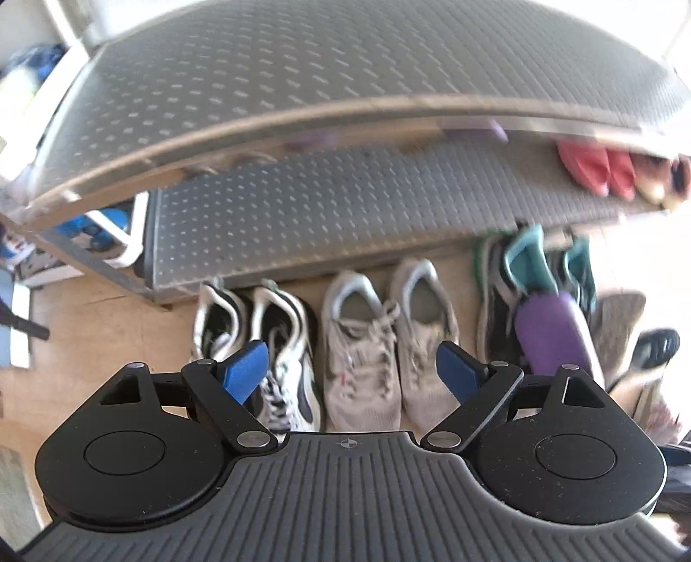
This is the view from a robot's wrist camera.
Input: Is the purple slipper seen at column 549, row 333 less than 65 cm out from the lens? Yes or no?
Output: Yes.
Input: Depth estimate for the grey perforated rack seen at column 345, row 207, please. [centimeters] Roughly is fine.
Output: About 48 cm.
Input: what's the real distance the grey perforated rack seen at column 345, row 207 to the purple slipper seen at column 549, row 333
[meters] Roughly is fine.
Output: About 0.33 m.
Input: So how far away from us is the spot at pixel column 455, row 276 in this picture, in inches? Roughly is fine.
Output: About 20 in.
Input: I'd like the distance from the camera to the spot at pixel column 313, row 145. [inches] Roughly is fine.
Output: About 8 in.
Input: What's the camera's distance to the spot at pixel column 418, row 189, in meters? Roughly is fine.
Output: About 0.49 m.
